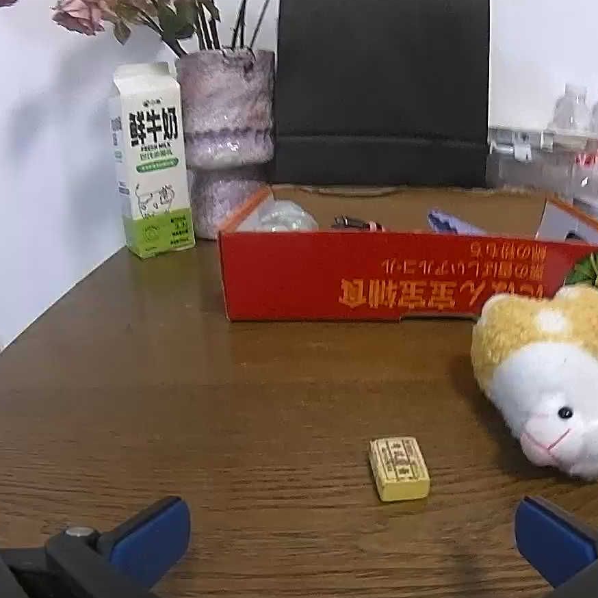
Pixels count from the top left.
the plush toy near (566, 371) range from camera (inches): 8.7
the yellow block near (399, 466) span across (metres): 0.023
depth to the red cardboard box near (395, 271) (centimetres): 36.0
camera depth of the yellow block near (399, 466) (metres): 0.220
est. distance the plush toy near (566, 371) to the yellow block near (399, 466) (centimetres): 8.9
